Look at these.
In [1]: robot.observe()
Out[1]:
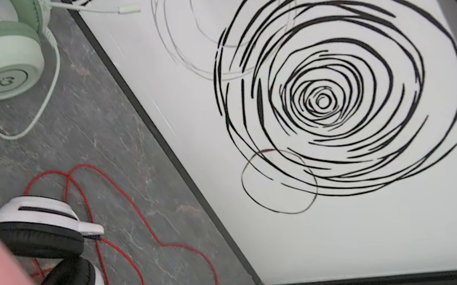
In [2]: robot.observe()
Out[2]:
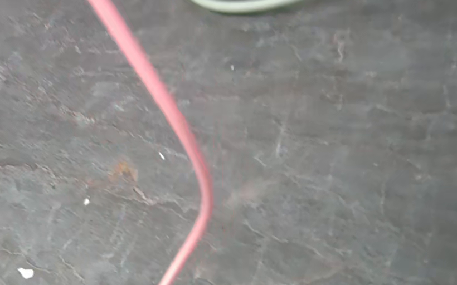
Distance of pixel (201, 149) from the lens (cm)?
Pixel (201, 149) sits about 22.4 centimetres away.
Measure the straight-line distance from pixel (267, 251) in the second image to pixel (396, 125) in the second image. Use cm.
About 8.5 centimetres apart.
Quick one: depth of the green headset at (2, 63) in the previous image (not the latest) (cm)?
About 35.7 centimetres from the camera.
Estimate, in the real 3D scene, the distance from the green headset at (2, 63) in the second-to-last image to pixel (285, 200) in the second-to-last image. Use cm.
They're about 49.1 centimetres apart.
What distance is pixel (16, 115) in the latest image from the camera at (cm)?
Roughly 27.2 centimetres from the viewpoint.
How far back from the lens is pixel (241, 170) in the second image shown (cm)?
Around 21.2 centimetres.
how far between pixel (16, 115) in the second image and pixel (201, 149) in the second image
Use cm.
My estimate is 16.1 centimetres.
